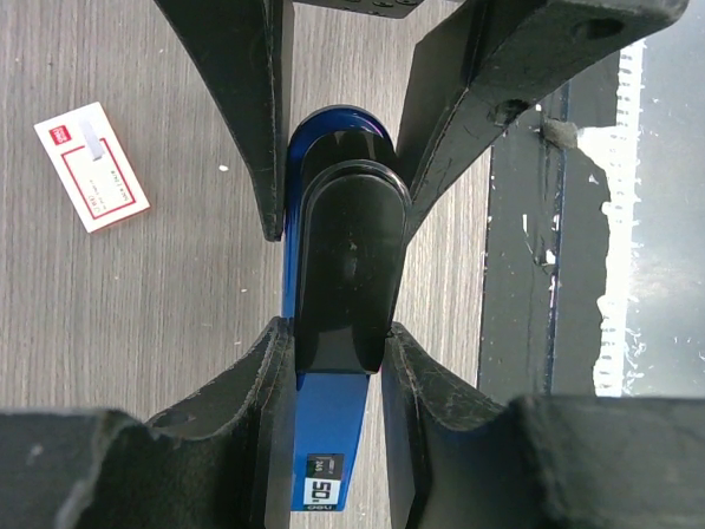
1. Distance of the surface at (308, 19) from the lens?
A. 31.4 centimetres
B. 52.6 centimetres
A
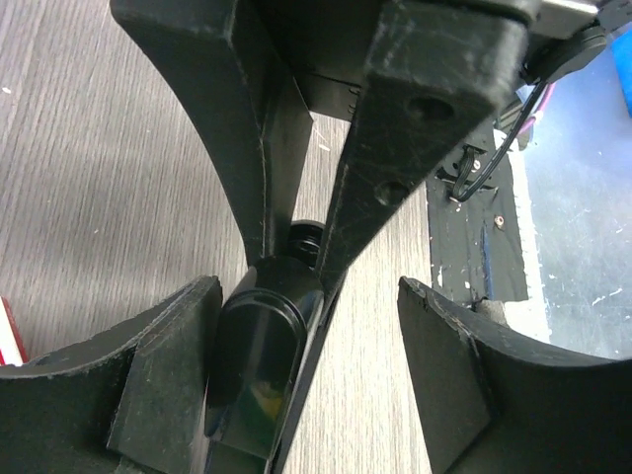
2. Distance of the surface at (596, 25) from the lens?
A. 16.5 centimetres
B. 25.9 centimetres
B
